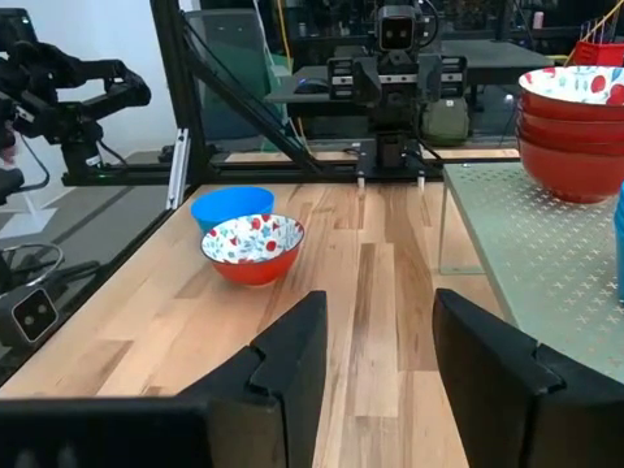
Input: Compute the depth of pixel 315,100 in camera coordinates. No need to be exact.
Output: Approx. 45 inches
Input: What is the distance between the camera and pixel 458,79? No need to be exact.
Output: Approx. 21 inches
Input: Depth of pixel 503,280 from the viewer? No need to be exact.
Output: Approx. 10 inches
